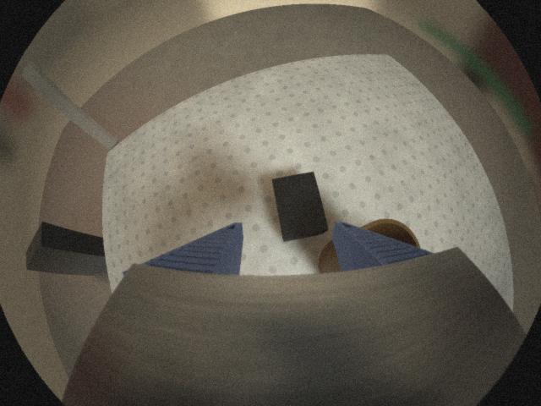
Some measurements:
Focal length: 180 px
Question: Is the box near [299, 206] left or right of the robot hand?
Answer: Right.

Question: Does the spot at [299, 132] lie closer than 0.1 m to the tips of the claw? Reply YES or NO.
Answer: NO.

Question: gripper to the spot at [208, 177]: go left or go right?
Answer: Left.

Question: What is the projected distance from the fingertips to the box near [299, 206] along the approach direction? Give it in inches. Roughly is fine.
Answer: 4 in.

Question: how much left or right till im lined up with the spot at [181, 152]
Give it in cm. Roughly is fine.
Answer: Left: 15 cm.

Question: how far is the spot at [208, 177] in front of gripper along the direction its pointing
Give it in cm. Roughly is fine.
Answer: 17 cm.

